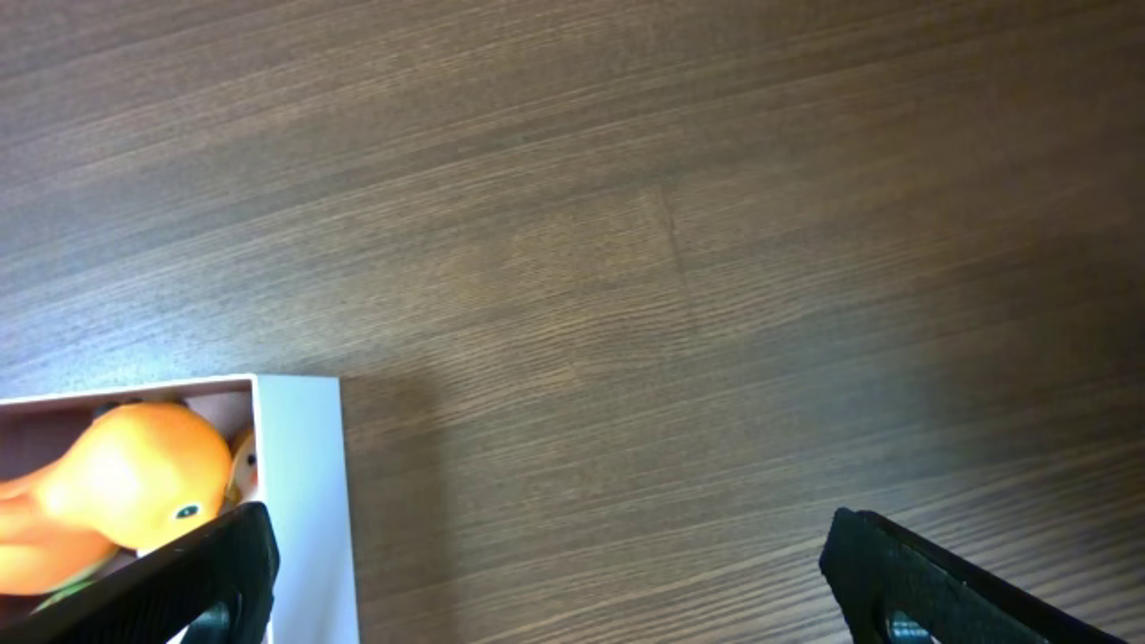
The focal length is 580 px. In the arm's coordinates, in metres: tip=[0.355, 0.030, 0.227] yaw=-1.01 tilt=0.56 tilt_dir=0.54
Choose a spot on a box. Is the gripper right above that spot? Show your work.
Box: at (279, 403)
Going straight down, the gripper lands at: (563, 438)
Offset right in the image ≈ -0.129 m
Offset up in the image ≈ 0.020 m
Image right, in the arm's axes = (cos(yaw), sin(yaw)) = (cos(-1.01), sin(-1.01)) = (0.532, -0.847)
Image up, in the arm's axes = (-sin(yaw), cos(yaw)) = (0.847, 0.532)
Move = offset right · image right + offset up · image up = -0.129 · (0.532, -0.847) + 0.020 · (0.847, 0.532) = (-0.052, 0.120) m
New position = tip + move = (0.355, 0.030) + (-0.052, 0.120) = (0.303, 0.150) m
Distance to move = √((-0.052)² + 0.120²) = 0.131 m
Lined up (within 0.02 m)? 0.131 ≥ 0.02, so no
